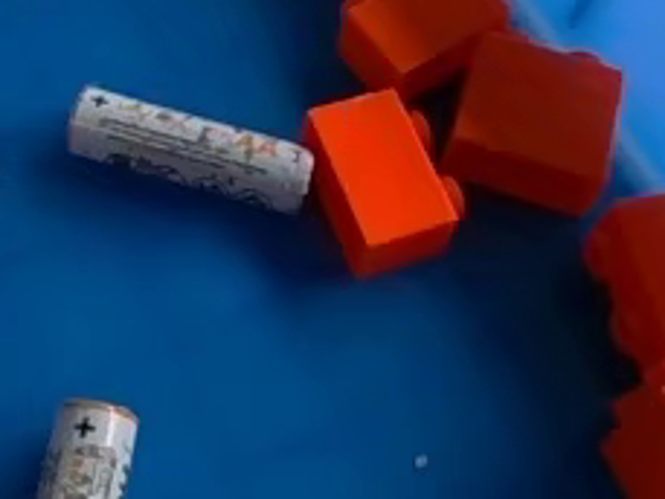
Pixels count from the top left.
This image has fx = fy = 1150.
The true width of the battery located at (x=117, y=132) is 13 millimetres.
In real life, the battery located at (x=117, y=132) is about 45 millimetres long.
